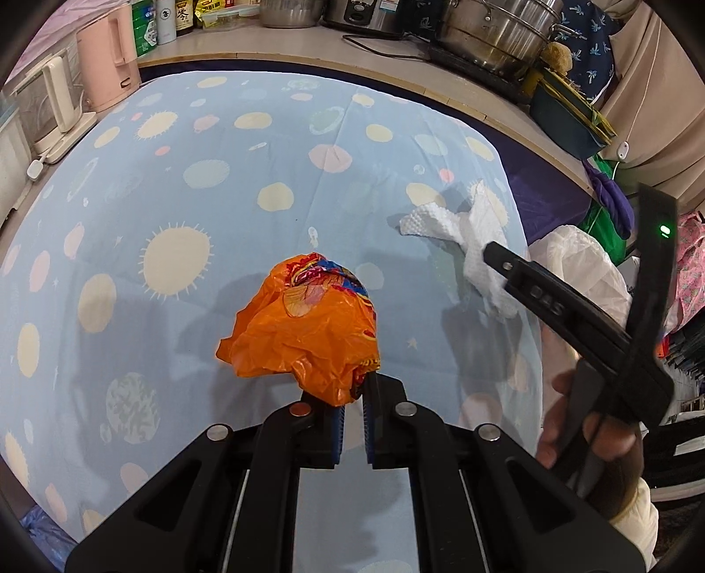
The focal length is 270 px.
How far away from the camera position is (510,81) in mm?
445

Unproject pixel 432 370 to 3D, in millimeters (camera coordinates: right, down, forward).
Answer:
(58, 62, 187)

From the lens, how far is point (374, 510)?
0.441ft

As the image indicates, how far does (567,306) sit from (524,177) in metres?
0.59

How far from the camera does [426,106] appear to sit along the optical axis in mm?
379

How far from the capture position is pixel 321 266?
12.0 cm

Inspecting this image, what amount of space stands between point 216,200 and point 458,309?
0.753 ft

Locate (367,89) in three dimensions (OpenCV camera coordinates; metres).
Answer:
(0.022, -0.312, 0.349)

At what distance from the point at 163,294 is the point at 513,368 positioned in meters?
0.29

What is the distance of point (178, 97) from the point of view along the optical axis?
0.904 feet

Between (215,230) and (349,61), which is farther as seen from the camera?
(349,61)

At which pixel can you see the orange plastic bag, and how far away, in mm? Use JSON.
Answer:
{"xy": [304, 331], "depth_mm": 90}

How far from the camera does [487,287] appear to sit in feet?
0.71

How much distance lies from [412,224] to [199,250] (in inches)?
7.12

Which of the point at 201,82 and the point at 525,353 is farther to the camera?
the point at 201,82

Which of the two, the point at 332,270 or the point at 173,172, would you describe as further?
the point at 173,172

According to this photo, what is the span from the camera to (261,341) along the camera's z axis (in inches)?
3.46

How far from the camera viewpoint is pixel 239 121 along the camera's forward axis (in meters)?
0.26
